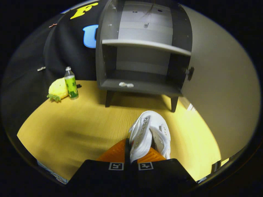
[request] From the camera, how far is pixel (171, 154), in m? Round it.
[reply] around 0.21 metres
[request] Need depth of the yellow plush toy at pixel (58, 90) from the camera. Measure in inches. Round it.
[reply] around 15 inches
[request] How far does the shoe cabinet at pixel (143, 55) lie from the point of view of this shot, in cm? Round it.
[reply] around 49 centimetres
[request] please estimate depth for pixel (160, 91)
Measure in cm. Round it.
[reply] around 32 centimetres
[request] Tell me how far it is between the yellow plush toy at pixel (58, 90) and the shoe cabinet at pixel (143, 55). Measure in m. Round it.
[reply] around 0.56 metres
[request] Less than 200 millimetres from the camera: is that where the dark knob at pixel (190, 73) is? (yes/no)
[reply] no
